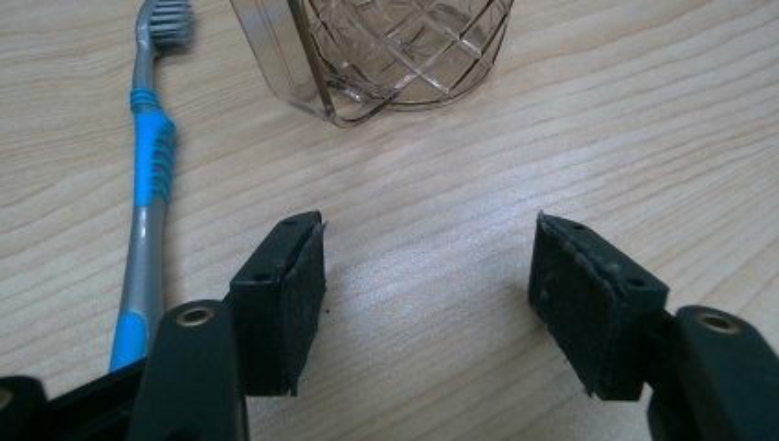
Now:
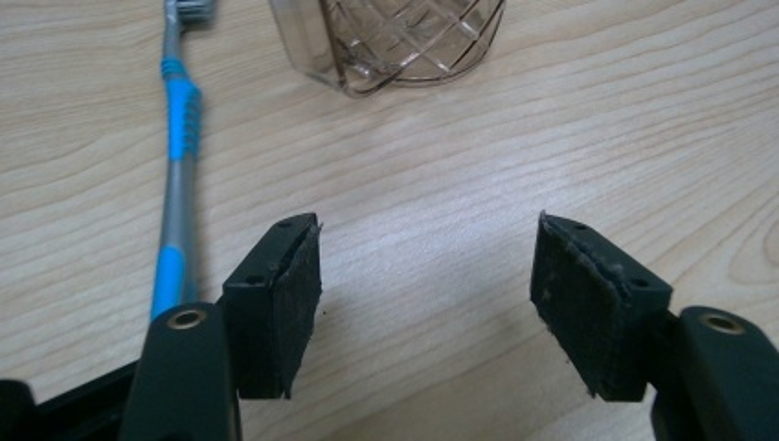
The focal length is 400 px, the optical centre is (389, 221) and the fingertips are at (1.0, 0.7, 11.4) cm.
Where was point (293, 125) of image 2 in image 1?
[277, 158]
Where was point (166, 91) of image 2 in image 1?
[134, 126]
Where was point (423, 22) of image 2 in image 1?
[419, 39]
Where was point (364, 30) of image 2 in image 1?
[354, 51]
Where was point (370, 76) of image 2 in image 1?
[362, 100]
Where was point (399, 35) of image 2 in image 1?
[393, 56]
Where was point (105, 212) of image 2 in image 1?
[63, 266]
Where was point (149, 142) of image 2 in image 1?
[117, 182]
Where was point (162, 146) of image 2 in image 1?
[129, 188]
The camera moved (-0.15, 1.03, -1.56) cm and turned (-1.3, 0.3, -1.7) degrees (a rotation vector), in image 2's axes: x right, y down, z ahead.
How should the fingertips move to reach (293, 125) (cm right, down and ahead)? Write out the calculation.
In image 1: (277, 158)
Lens distortion: small
Corrected for the turn = (277, 158) rotated by (1.3, -0.3, 1.7) degrees = (276, 145)
Shift in y = 145 - 125 = 20 px
Pixels from centre = 145 - 221 = -76 px
Depth = (focal length · move down - pixels from centre · move ahead) / shift = (400 · 1.03 - (-76) · (-1.56)) / 20 = (412 - 118.56) / 20 = 293.44 / 20 = 14.7 cm
Right of the camera = (x - centre x) · depth / focal length = (293 - 389) · 14.7 / 400 = -3.5 cm
Down from the camera = (y - centre y) · depth / focal length = (125 - 221) · 14.7 / 400 = -3.5 cm
From the fingertips = (right, down, depth) - fingertips = (-3.5, -3.5, 14.7) - (1.0, 0.7, 11.4) = (-4.5, -4.2, 3.3) cm
Would the fingertips close on that exact spot? no
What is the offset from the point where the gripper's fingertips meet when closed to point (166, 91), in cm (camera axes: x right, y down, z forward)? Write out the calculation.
In image 1: (134, 126)
Lens distortion: small
Corrected for the turn = (134, 126) rotated by (1.3, -0.3, 1.7) degrees = (133, 108)
Shift in x = 133 - 166 = -33 px
Pixels from centre = 133 - 389 = -256 px
Depth = (focal length · move right - pixels from centre · move ahead) / shift = (400 · (-0.15) - (-256) · (-1.56)) / (-33) = (-60 - 399.36) / (-33) = -459.36 / (-33) = 13.9 cm
Right of the camera = (x - centre x) · depth / focal length = (166 - 389) · 13.9 / 400 = -7.7 cm
Down from the camera = (y - centre y) · depth / focal length = (91 - 221) · 13.9 / 400 = -4.5 cm
From the fingertips = (right, down, depth) - fingertips = (-7.7, -4.5, 13.9) - (1.0, 0.7, 11.4) = (-8.7, -5.2, 2.5) cm
Would the fingertips close on that exact spot? no
